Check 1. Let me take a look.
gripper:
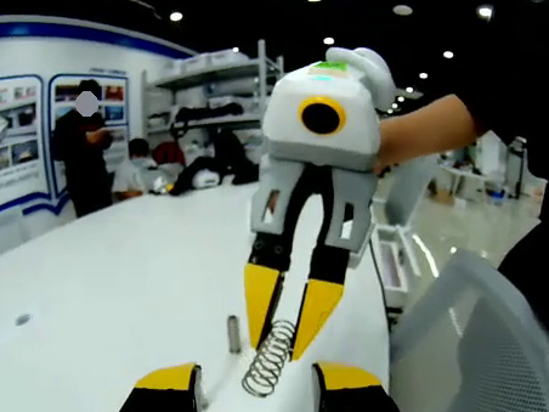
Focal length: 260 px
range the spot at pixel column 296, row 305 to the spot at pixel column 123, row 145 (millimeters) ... 2655
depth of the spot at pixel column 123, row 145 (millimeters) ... 2335
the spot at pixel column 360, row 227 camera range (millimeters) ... 153
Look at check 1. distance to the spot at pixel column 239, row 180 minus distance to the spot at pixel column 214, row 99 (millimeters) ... -1034
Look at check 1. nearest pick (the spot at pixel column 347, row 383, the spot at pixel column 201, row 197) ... spot at pixel column 347, row 383
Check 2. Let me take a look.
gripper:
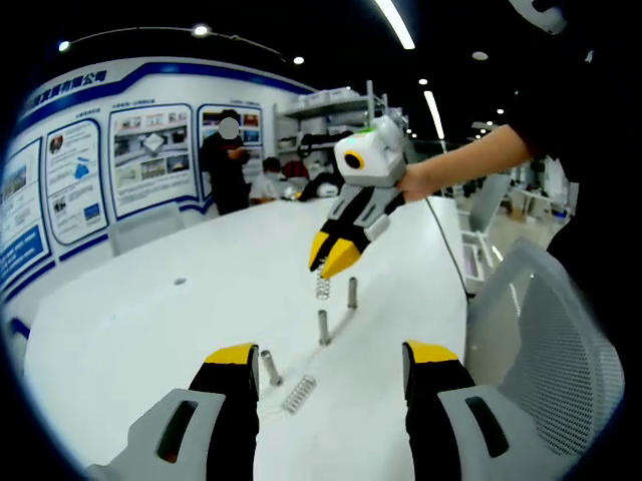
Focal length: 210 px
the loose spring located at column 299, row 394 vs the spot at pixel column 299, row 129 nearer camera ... loose spring located at column 299, row 394
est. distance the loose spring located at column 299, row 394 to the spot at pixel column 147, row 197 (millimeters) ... 2181
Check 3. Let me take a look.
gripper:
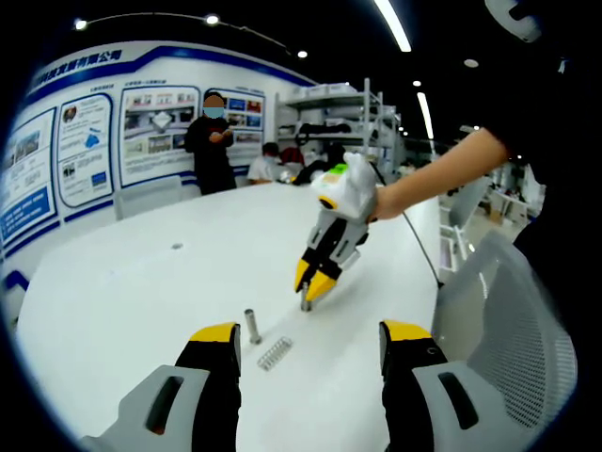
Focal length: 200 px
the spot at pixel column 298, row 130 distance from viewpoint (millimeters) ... 2693
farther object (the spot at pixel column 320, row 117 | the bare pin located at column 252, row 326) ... spot at pixel column 320, row 117
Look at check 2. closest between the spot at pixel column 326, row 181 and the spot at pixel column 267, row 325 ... spot at pixel column 267, row 325
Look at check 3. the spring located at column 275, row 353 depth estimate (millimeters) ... 215
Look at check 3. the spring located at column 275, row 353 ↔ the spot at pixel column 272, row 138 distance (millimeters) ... 3006
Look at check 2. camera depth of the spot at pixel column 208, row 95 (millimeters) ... 1674
